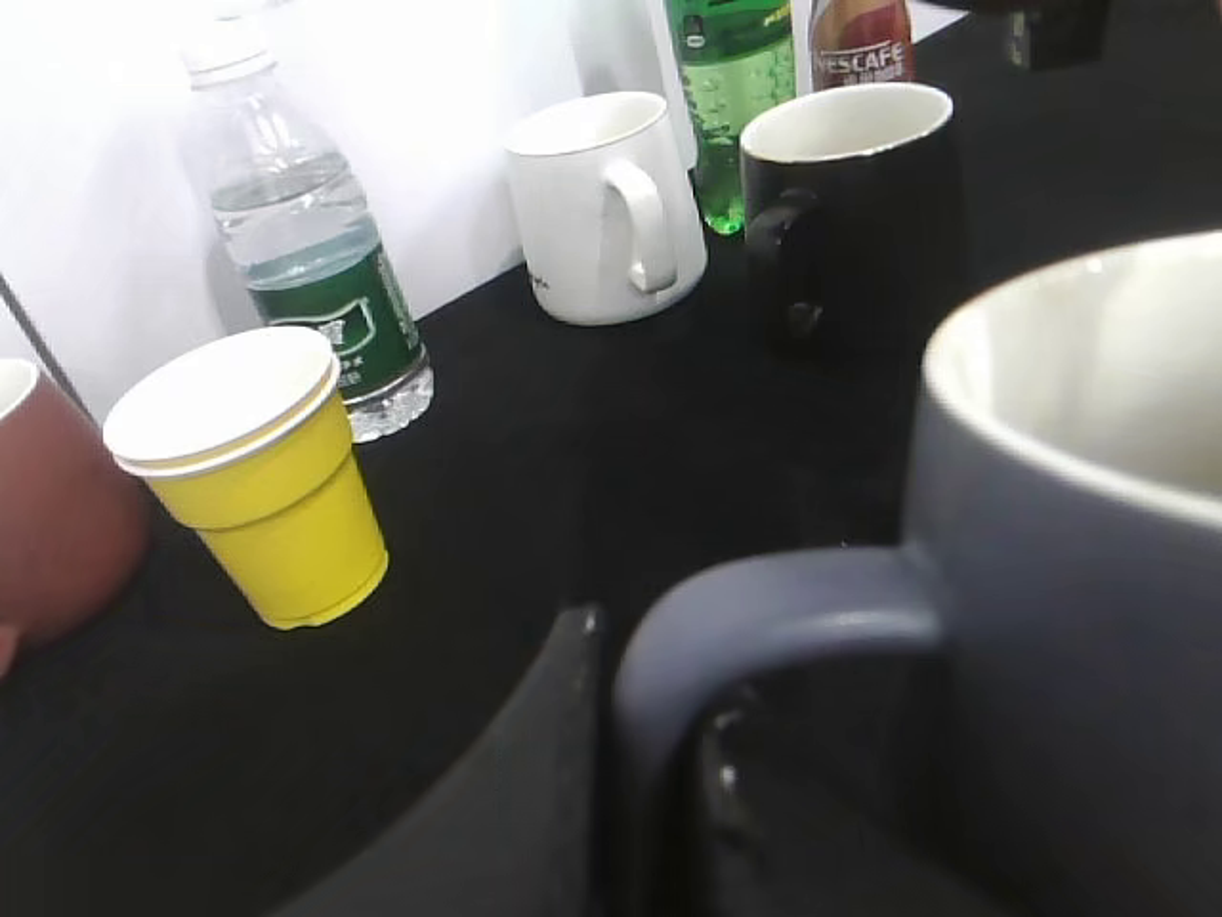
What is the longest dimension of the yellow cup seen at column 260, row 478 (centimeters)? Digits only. 9.9
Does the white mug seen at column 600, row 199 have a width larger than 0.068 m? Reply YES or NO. YES
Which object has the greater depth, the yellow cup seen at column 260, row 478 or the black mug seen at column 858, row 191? black mug
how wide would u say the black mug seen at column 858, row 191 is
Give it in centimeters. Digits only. 8.1
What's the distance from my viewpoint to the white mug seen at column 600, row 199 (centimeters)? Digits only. 41.1
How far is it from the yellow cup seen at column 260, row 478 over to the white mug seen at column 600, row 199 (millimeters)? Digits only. 202
